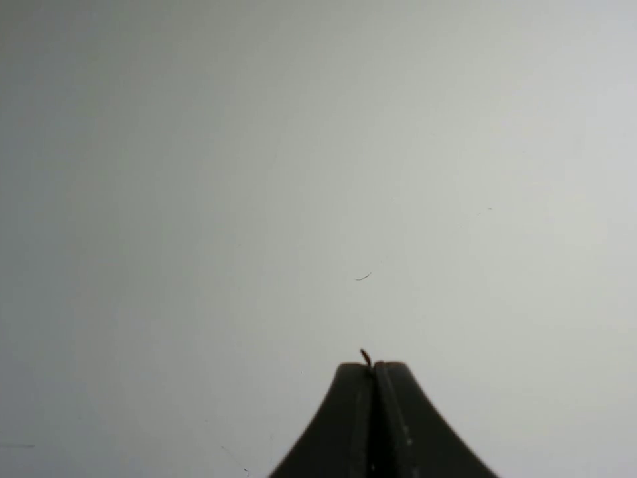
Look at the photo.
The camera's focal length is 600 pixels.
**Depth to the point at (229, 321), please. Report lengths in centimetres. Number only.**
38.8

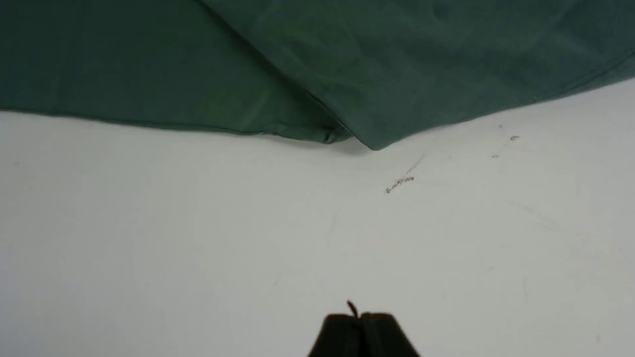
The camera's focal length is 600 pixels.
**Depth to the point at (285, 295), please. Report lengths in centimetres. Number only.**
34.3

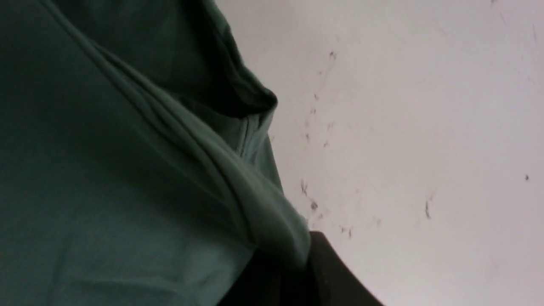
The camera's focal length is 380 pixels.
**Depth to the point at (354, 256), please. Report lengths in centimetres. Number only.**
20.5

